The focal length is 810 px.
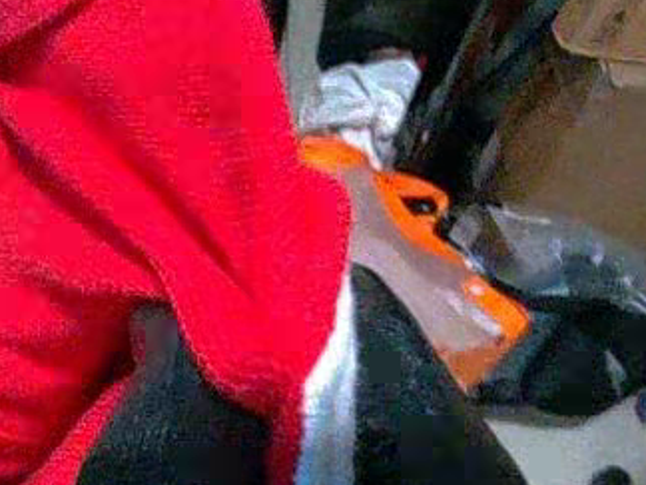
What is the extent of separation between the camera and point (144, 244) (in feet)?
0.27

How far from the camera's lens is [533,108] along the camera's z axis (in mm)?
938

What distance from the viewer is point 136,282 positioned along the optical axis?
0.09m

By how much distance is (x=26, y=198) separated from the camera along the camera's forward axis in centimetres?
10.2

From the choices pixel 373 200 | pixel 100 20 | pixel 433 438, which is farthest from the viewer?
pixel 373 200

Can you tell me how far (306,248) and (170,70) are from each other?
2.6cm

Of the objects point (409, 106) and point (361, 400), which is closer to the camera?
point (361, 400)

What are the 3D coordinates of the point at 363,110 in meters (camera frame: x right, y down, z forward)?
(0.050, -0.175, 1.070)

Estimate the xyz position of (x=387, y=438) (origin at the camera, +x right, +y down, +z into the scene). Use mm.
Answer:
(5, 15, 64)

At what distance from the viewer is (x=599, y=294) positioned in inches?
38.71

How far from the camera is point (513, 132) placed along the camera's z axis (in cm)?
97.5

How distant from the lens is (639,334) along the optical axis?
3.246 feet

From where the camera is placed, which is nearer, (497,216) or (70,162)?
(70,162)

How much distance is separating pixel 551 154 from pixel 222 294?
89.9 centimetres

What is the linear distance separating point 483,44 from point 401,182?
0.16 meters

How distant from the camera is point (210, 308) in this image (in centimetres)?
7.4

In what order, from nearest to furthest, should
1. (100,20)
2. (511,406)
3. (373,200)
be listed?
(100,20)
(373,200)
(511,406)

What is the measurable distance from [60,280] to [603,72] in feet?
2.79

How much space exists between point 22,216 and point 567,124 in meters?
0.87

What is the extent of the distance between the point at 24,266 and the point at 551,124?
88.6cm

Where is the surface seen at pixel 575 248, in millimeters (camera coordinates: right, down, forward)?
(286, 5, 977)

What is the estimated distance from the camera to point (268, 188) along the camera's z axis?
0.08 meters

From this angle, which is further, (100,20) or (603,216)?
(603,216)
